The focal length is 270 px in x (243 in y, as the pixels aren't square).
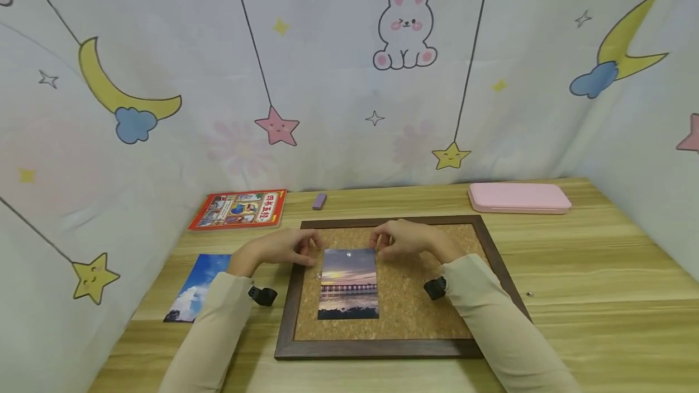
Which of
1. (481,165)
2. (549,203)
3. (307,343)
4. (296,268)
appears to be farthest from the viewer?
(481,165)

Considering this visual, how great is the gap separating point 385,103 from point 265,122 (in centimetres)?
26.2

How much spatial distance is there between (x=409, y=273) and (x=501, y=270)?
166mm

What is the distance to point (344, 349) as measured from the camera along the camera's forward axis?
41.2 centimetres

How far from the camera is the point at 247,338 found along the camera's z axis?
445 mm

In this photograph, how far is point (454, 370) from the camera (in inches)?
15.67

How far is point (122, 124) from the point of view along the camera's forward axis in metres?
0.513

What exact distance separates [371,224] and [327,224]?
98 mm

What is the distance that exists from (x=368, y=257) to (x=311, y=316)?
0.521 ft

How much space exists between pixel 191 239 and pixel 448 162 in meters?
0.623

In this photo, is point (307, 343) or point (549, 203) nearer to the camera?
point (307, 343)

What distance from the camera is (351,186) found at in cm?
73.6

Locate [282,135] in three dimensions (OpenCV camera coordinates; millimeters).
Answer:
(-150, -151, 615)

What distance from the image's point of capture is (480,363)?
1.321ft

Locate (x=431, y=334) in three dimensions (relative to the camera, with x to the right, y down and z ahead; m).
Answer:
(0.128, 0.237, 0.421)

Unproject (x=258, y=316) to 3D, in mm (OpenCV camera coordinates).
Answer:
(-158, 230, 473)

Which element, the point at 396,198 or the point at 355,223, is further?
the point at 396,198

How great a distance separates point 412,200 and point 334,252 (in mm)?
238

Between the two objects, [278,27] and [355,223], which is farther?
[355,223]

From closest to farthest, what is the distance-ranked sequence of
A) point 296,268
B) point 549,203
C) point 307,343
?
point 307,343 < point 296,268 < point 549,203

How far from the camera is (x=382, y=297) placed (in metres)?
0.472

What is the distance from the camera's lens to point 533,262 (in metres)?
0.516

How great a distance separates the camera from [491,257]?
51.9 centimetres
